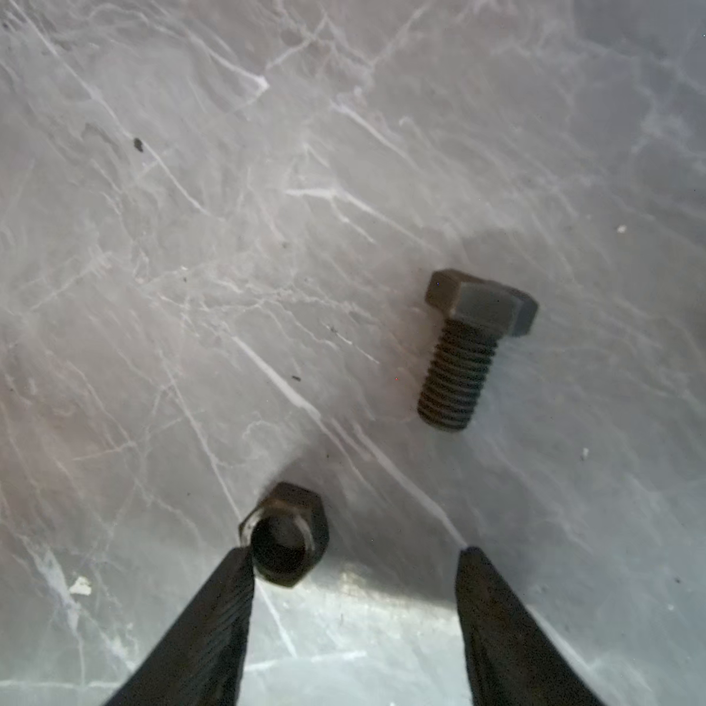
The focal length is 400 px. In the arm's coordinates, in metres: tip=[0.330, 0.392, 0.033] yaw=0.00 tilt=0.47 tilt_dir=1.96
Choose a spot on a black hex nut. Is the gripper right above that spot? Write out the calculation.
Black hex nut: pixel (285, 534)
Spot straight below the gripper: (361, 536)
Error right in the image ≈ -0.020 m
Error up in the image ≈ 0.001 m
Image right, in the arm's axes = (cos(yaw), sin(yaw)) = (cos(0.00), sin(0.00)) = (1.000, 0.000)
Image up, in the arm's axes = (-sin(yaw), cos(yaw)) = (0.000, 1.000)
Move = error right · image right + error up · image up = -0.020 · (1.000, 0.000) + 0.001 · (0.000, 1.000) = (-0.020, 0.001) m
Target = tip + move = (0.330, 0.392) + (-0.020, 0.001) = (0.310, 0.393) m
Distance to move = √((-0.020)² + 0.001²) = 0.02002 m
Lined up (within 0.02 m)? 0.02002 ≥ 0.02, so no
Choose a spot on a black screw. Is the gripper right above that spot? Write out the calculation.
Black screw: pixel (469, 349)
Spot straight below the gripper: (361, 536)
Error right in the image ≈ 0.027 m
Error up in the image ≈ 0.049 m
Image right, in the arm's axes = (cos(yaw), sin(yaw)) = (cos(0.00), sin(0.00)) = (1.000, 0.000)
Image up, in the arm's axes = (-sin(yaw), cos(yaw)) = (0.000, 1.000)
Move = error right · image right + error up · image up = 0.027 · (1.000, 0.000) + 0.049 · (0.000, 1.000) = (0.027, 0.049) m
Target = tip + move = (0.330, 0.392) + (0.027, 0.049) = (0.357, 0.441) m
Distance to move = √(0.027² + 0.049²) = 0.056 m
Lined up (within 0.02 m)? 0.056 ≥ 0.02, so no
